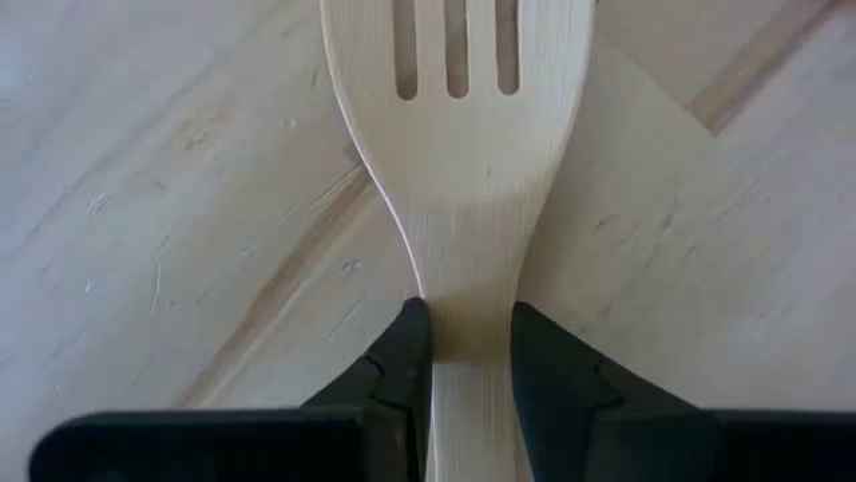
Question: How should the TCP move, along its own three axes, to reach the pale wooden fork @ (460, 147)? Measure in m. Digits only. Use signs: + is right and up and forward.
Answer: [+0.00, +0.04, +0.00]

